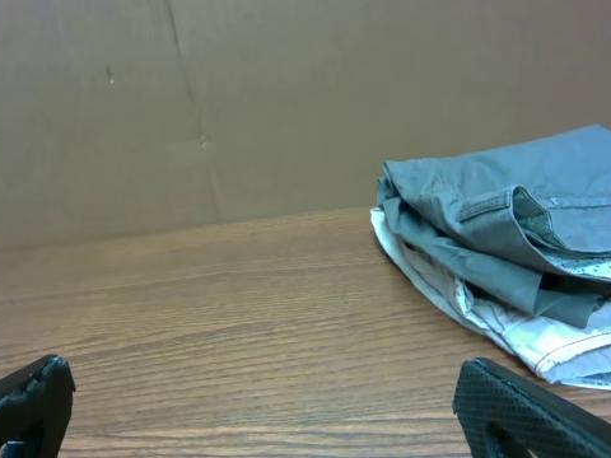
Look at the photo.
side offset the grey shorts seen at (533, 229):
Right: 196mm
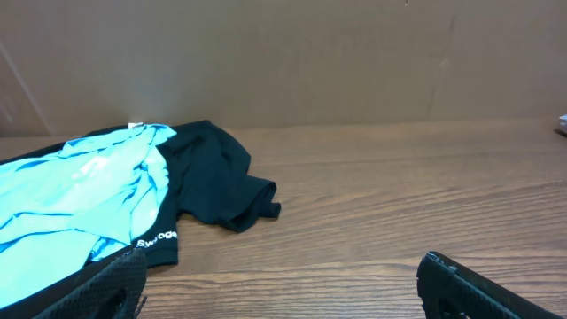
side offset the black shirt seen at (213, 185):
Left: 98mm
